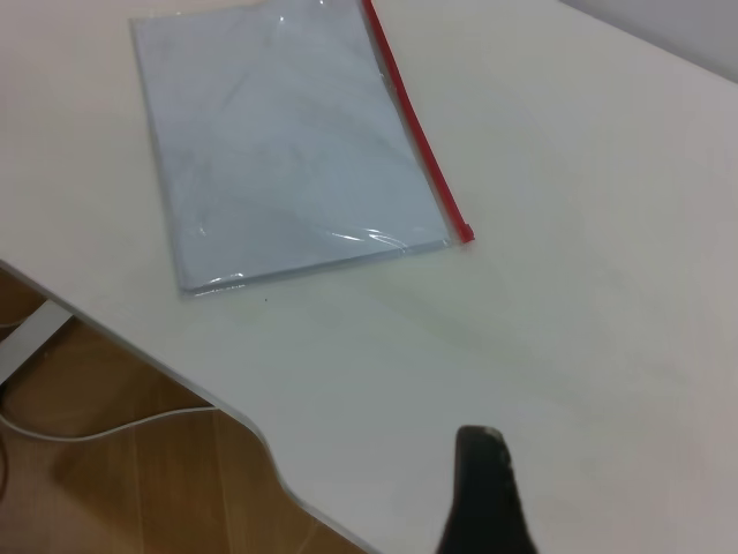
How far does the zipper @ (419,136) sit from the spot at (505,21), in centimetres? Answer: 19.5 centimetres
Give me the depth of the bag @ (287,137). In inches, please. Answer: 24.2 inches
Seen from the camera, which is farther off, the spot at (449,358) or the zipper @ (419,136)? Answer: the zipper @ (419,136)
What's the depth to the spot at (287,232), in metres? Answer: 0.564 metres
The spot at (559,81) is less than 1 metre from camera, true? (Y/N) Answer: Y
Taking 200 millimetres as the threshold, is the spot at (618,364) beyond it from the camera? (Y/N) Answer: Y
